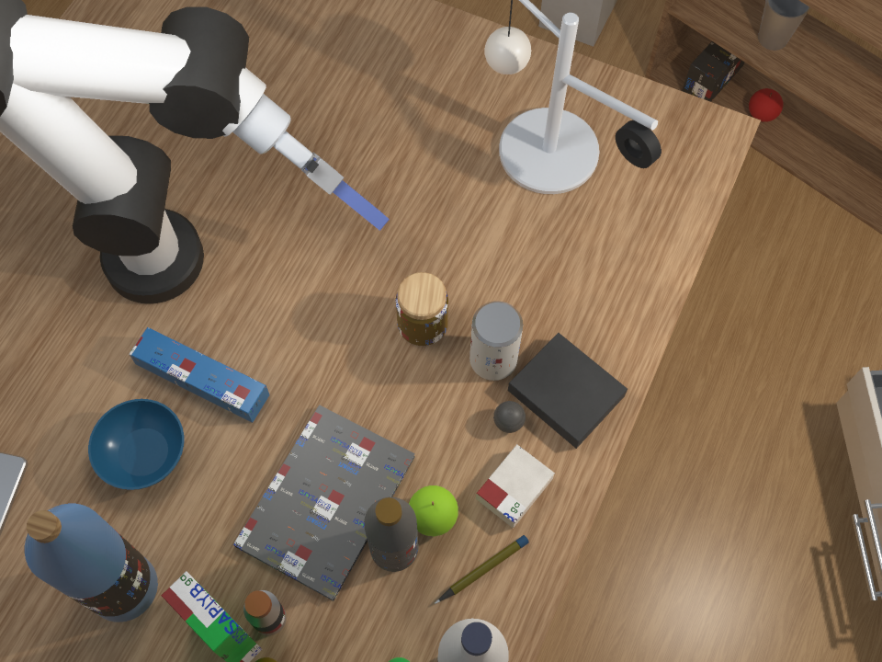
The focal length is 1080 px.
Give me the range from the camera to the jar at pixel 422,309. (in feet) -> 5ft
Which is the more faraway one, the bottle at pixel 89,562 or the box at pixel 199,374? -> the box
From where this photo was taken, how far away is the surface at 307,496? (in feet) -> 5ft
